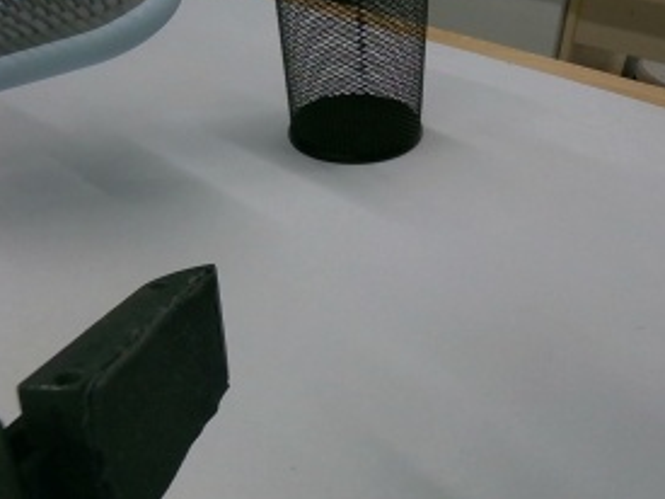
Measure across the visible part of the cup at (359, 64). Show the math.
Physical span ≈ 7.6 cm
Opposite edges: (284, 64), (424, 64)
Span in the image = 424 - 284 = 140 px
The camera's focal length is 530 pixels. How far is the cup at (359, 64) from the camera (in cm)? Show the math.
Depth = focal length * physical span / span in the image = 530 * 7.6 / 140 = 28.8 cm
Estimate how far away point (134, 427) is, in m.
0.067
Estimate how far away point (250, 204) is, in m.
0.266
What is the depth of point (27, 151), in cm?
30.2
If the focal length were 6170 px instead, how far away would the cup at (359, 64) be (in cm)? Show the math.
Depth = focal length * physical span / span in the image = 6170 * 7.6 / 140 = 334.9 cm
